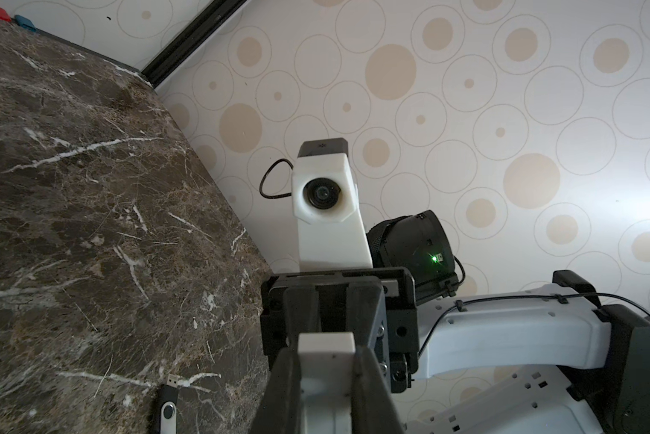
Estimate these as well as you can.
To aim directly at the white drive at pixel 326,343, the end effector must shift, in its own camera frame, up.
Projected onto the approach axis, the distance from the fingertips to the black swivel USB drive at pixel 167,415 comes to 3.8 inches.
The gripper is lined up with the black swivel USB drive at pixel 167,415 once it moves 5.9 inches left and 8.2 inches down.
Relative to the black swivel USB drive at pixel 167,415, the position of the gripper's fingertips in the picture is higher.
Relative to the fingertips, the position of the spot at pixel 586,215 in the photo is higher.
